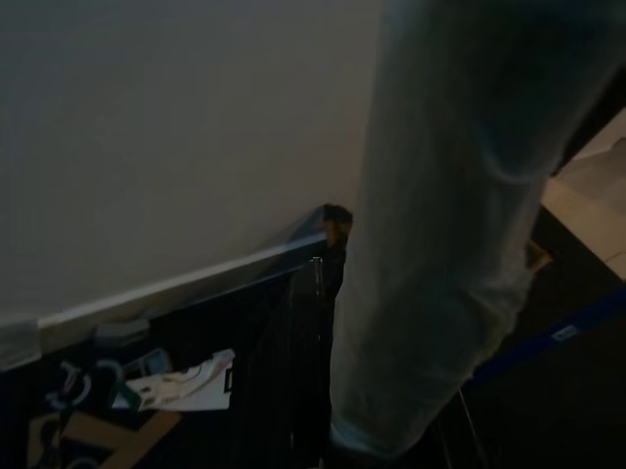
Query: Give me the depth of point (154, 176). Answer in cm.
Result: 45.6 cm
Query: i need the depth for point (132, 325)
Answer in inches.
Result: 25.0 in
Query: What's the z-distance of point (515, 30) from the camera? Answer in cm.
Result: 3.8 cm
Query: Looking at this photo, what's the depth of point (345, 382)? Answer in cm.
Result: 5.9 cm
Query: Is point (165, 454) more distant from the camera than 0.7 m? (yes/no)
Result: no
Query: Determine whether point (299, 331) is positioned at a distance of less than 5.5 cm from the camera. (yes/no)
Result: no
